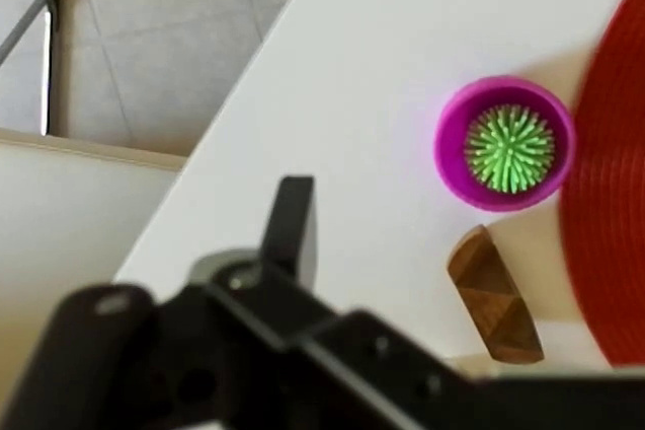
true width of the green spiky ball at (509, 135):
37 mm
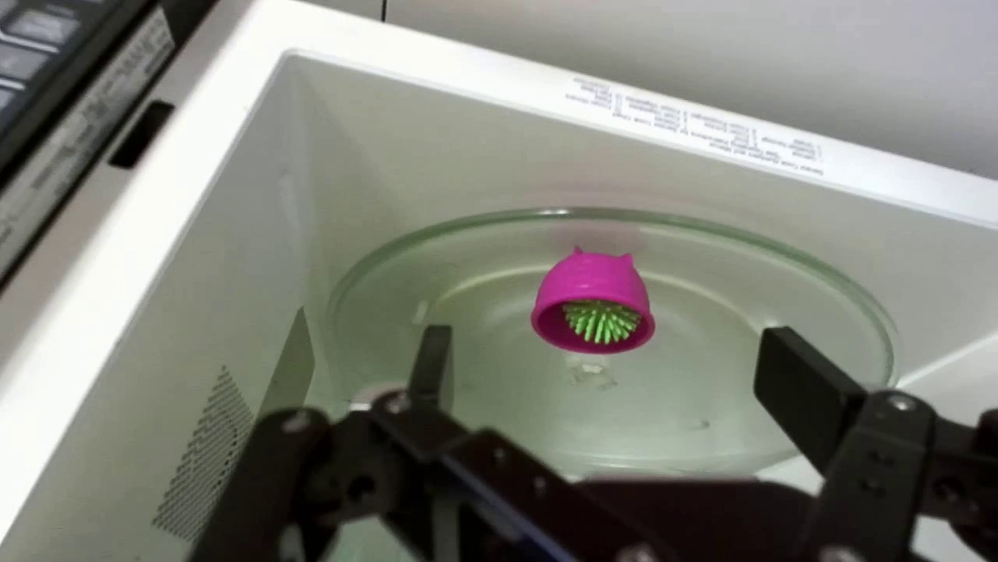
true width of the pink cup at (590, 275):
54 mm
